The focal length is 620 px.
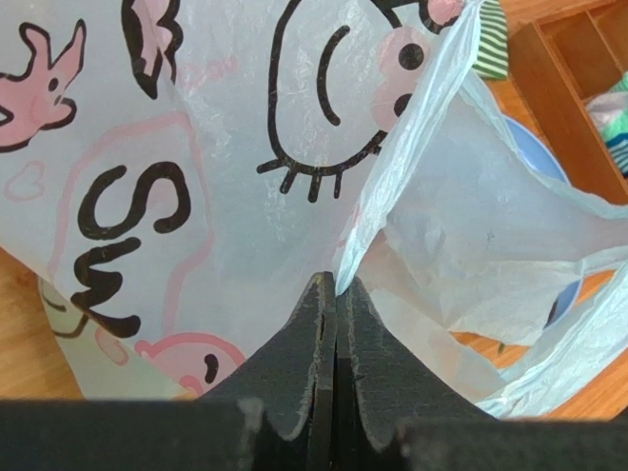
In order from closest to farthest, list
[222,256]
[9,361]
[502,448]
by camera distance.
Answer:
1. [502,448]
2. [222,256]
3. [9,361]

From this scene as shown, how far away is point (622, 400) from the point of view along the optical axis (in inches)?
21.26

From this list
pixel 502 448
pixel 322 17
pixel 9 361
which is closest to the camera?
pixel 502 448

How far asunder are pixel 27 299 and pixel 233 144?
0.821ft

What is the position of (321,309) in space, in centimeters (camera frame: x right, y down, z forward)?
(0.2, 1.5, 12.3)

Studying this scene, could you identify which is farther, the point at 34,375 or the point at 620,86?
the point at 620,86

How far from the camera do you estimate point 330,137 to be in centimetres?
16.0

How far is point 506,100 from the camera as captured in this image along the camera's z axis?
1.914ft

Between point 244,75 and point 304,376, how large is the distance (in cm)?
10.1

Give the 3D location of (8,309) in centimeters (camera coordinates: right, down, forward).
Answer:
(-17.4, 4.2, 36.0)

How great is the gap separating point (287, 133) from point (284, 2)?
34mm

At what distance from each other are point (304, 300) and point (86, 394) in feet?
0.865

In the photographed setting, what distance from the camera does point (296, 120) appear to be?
0.533 feet

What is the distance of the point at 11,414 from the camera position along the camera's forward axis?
3.5cm

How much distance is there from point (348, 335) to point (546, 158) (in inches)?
19.19

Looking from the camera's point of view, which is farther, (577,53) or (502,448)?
(577,53)

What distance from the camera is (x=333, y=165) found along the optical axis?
16.0cm

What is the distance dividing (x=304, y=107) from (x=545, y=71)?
47.5 centimetres

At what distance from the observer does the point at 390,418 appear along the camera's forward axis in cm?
7.5

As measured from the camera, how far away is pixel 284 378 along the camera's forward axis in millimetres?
89

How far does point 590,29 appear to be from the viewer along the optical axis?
23.94 inches

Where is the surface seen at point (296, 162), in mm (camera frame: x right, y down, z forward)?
(-4, -20, 164)

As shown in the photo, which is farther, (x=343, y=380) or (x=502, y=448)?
(x=343, y=380)
